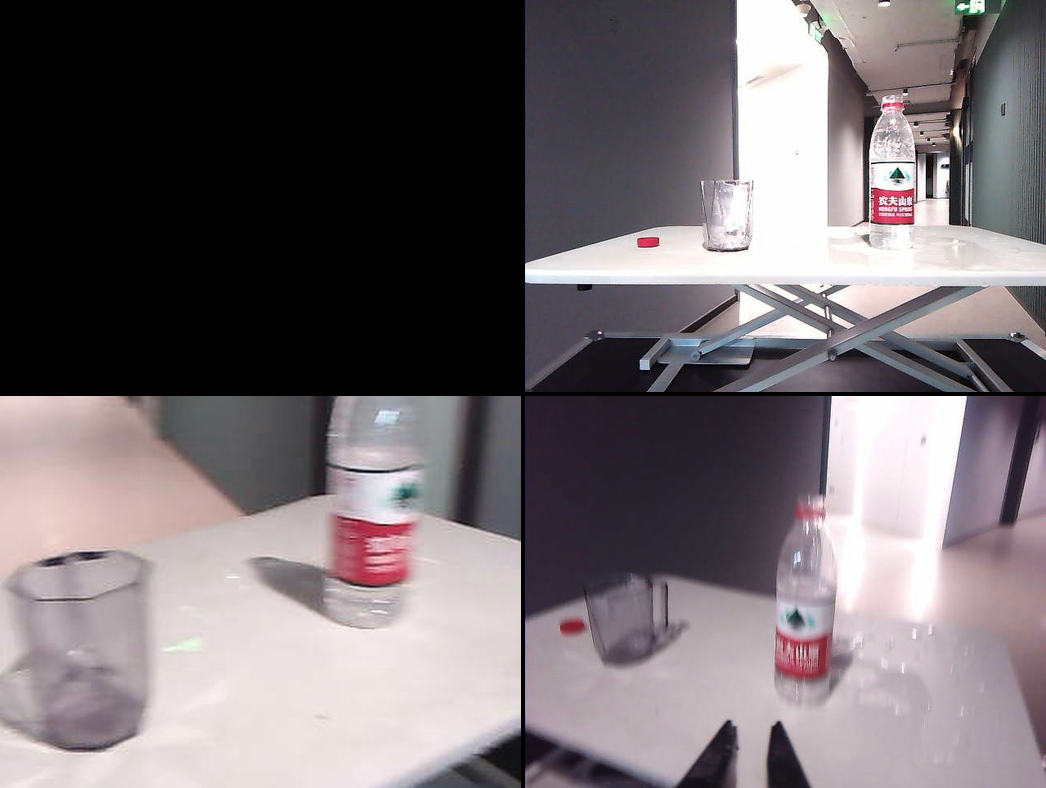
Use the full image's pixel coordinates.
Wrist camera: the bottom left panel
What depth does the camera see the point at (x=410, y=459) at in cm?

51.6 cm from the camera.

What depth does the camera see the mug @ (x=80, y=646) at in cm?

38.9 cm from the camera.

What depth does the camera see the bottle @ (x=372, y=483) at in cm?

51.5 cm from the camera.

